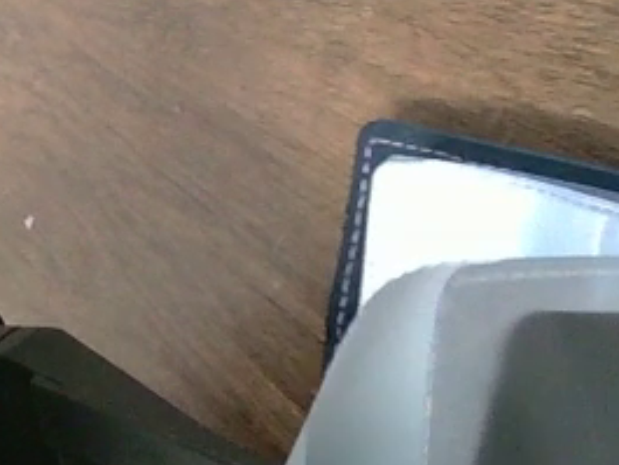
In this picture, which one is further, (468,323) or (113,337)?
(113,337)

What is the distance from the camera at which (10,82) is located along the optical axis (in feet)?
0.906

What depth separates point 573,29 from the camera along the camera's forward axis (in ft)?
0.443

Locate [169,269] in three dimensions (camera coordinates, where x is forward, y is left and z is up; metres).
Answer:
(0.212, 0.033, -0.009)

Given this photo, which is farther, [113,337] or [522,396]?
[113,337]

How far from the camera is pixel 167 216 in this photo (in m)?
0.212

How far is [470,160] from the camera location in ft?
0.458

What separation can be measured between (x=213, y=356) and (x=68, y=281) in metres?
0.069

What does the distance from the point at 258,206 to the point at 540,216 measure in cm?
7.2

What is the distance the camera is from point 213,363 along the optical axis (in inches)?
7.85

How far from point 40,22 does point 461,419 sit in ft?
0.703

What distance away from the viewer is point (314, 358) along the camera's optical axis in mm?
175

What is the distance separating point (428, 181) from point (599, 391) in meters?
0.063

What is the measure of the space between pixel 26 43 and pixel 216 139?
101mm

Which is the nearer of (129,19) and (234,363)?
(234,363)

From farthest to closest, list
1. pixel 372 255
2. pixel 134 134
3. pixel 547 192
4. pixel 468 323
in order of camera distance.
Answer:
pixel 134 134, pixel 372 255, pixel 547 192, pixel 468 323

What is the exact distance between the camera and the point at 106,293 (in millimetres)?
235

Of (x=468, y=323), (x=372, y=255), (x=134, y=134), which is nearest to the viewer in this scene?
(x=468, y=323)

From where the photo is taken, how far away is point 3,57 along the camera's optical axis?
0.280 meters

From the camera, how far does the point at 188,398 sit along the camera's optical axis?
0.207m

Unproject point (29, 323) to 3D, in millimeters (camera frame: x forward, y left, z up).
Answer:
(269, 85, -28)

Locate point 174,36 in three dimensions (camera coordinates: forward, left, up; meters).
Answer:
(0.210, 0.031, 0.045)

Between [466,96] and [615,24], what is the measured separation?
26 millimetres
